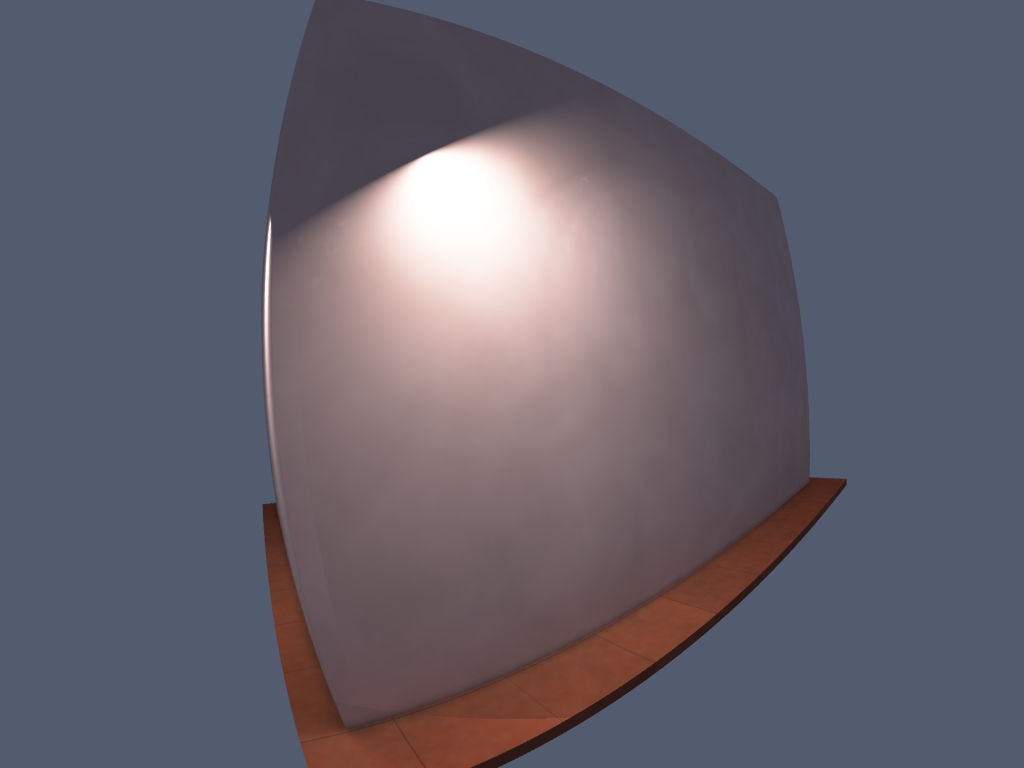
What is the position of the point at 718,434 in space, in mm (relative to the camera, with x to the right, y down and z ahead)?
(970, 237, 1837)

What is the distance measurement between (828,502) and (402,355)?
2.739m

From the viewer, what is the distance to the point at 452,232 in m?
1.128

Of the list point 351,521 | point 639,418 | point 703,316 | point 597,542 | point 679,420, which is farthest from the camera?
point 703,316

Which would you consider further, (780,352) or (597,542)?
(780,352)

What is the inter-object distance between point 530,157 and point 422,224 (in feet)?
1.663

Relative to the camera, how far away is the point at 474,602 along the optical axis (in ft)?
3.588

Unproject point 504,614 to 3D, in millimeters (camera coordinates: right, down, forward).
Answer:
(-22, 686, 1144)

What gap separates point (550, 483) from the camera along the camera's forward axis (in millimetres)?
1264

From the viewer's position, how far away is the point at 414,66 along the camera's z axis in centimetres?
107.4

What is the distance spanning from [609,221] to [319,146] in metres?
1.044

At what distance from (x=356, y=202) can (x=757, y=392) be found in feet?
7.121

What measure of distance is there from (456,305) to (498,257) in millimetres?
210

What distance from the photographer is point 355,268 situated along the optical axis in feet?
3.193

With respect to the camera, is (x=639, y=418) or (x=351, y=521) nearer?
(x=351, y=521)

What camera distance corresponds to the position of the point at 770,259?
2.426 m

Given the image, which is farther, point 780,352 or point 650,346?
point 780,352

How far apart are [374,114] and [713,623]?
2.036m

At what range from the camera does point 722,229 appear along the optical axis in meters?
2.035

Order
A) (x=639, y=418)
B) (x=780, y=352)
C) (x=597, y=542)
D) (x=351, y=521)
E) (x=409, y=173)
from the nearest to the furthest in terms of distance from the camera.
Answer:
(x=351, y=521) < (x=409, y=173) < (x=597, y=542) < (x=639, y=418) < (x=780, y=352)

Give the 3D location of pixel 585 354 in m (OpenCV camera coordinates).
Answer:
(0.240, -0.096, 1.374)

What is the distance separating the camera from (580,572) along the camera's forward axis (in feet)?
4.314

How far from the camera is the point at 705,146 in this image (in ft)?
6.784
